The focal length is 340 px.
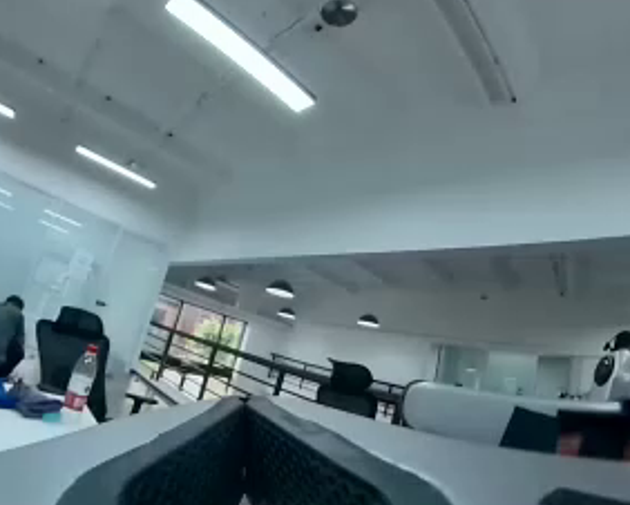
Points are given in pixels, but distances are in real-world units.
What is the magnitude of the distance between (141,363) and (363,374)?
4658 mm

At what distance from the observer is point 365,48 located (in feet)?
8.878

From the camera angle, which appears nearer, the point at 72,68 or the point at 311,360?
the point at 72,68

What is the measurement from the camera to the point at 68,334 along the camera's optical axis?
170.5cm

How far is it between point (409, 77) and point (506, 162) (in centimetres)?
114.9

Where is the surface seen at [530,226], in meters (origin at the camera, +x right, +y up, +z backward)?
(1.537, 0.164, -2.280)

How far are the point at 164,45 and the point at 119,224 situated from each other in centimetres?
311.1

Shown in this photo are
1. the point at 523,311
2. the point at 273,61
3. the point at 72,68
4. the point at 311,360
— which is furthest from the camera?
the point at 311,360

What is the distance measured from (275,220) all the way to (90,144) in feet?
11.376

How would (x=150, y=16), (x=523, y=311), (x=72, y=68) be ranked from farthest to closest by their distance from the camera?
(x=523, y=311) > (x=72, y=68) > (x=150, y=16)

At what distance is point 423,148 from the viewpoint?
10.078 feet

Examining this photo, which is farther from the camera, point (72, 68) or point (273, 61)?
point (72, 68)

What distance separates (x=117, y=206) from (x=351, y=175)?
386.6cm

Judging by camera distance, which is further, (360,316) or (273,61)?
(360,316)

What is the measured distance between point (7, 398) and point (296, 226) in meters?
3.315

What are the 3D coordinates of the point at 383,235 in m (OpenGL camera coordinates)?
(0.613, 0.147, -3.057)

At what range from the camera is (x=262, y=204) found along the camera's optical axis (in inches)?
171.84

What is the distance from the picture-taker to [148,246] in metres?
5.262

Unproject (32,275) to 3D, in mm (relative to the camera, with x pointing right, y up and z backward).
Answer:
(-4035, -404, -3796)

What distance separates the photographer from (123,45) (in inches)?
116.15

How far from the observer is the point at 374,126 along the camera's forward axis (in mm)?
3552

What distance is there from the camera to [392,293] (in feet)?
18.440

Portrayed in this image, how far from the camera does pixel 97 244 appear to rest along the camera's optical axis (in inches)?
180.23
